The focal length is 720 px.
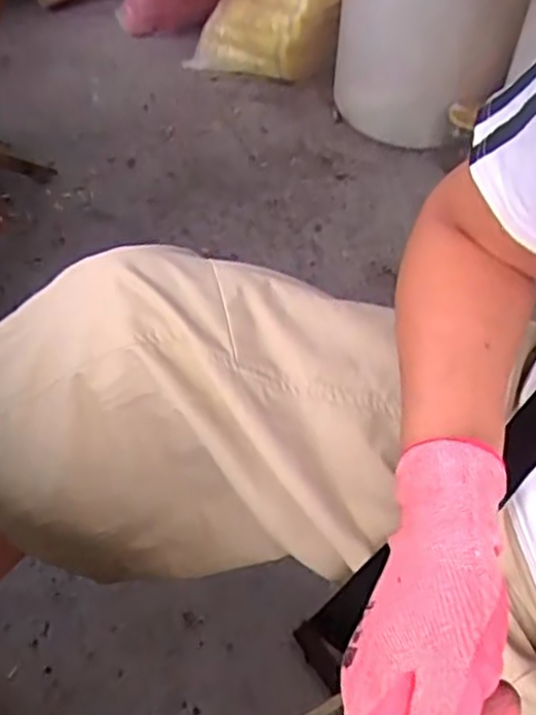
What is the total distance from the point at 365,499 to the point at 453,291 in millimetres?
151

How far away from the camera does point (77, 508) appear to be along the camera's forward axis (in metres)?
0.57

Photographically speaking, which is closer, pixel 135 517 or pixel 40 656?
pixel 135 517

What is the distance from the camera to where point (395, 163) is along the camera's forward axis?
54.71 inches

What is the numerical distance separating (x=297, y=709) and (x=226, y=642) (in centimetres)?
10.9

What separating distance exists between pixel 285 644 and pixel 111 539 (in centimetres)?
35.2

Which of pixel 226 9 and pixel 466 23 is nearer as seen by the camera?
pixel 466 23

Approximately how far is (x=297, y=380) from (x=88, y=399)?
0.492 feet

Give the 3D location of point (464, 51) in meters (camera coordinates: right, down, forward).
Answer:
(0.340, -0.529, 1.247)

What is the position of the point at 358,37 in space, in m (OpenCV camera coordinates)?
(0.160, -0.564, 1.265)

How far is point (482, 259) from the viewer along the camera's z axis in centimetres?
39.8

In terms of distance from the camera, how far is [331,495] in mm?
462

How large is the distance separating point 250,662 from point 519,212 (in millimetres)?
679

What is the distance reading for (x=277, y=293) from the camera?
1.664ft

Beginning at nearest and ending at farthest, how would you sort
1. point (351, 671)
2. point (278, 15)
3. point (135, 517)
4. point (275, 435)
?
point (351, 671), point (275, 435), point (135, 517), point (278, 15)

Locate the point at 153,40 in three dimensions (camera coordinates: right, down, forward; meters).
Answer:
(-0.234, -0.650, 1.457)

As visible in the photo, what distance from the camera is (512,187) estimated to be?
0.35m

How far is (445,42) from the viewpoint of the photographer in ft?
4.01

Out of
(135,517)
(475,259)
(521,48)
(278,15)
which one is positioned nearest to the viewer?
(475,259)

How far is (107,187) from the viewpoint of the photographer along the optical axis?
50.02 inches

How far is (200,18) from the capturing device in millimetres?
1459

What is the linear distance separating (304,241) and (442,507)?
100.1 cm
